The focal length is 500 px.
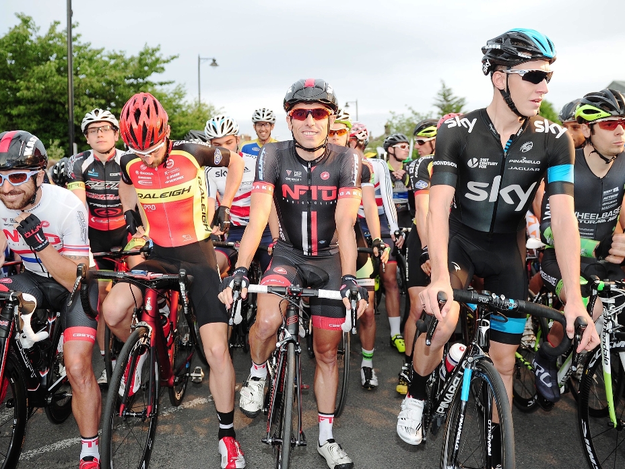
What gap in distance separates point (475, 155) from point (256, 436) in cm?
278

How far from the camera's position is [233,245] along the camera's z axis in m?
4.97

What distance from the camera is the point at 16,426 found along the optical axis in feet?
10.3

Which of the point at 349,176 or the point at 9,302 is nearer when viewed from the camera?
the point at 9,302

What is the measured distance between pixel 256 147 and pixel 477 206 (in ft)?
17.7

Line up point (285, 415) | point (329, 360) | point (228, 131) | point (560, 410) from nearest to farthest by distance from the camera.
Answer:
point (285, 415)
point (329, 360)
point (560, 410)
point (228, 131)

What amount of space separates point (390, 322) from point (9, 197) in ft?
15.0

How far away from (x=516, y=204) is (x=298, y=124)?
1.65 meters

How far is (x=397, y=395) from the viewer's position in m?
4.99

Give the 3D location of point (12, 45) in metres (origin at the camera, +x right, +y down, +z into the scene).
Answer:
(-13.33, -8.39, 21.75)

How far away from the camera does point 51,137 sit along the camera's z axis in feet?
74.1

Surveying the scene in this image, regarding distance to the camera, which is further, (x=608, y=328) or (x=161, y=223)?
(x=161, y=223)

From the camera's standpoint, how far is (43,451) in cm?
372

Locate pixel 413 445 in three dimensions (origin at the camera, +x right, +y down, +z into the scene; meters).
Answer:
(0.71, 1.48, 3.57)

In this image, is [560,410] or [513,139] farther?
[560,410]

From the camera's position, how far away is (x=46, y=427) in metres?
4.10

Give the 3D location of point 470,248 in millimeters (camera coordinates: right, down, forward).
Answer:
(1060, 93, 3437)

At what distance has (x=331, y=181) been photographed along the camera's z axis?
3.91m

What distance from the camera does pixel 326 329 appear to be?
3594 millimetres

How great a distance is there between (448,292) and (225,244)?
8.99 feet

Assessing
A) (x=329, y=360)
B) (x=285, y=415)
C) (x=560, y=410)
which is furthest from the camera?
(x=560, y=410)

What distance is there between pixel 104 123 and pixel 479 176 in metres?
5.06

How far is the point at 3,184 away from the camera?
336cm
